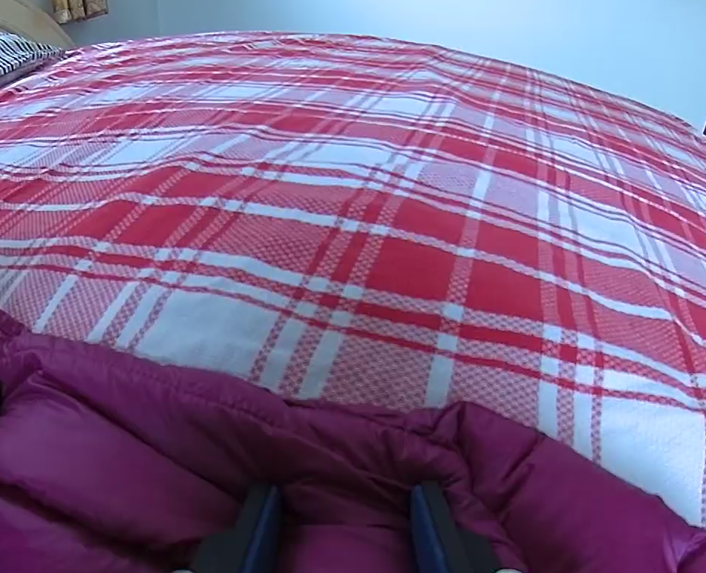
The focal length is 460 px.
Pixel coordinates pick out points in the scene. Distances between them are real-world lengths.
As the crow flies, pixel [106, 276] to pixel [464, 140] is 26.7cm.
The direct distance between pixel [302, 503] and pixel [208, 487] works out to 2.5cm.
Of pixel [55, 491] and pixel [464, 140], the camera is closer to pixel [55, 491].
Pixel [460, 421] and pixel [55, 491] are 11.3cm apart.
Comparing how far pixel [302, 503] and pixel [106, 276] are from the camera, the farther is pixel [106, 276].
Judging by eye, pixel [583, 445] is 12.6cm from the camera.
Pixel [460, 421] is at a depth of 12.2cm.
